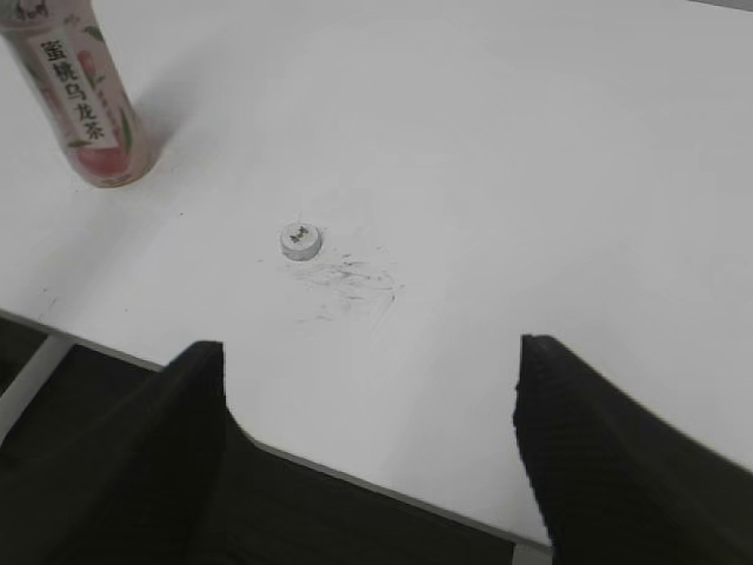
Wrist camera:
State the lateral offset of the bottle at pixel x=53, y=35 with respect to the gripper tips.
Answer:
19.8 centimetres to the left
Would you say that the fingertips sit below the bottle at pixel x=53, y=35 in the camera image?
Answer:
Yes
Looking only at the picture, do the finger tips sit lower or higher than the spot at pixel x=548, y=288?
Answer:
Lower
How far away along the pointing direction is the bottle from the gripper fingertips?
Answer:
Approximately 30.2 centimetres
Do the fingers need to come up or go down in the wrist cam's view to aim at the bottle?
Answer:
Up
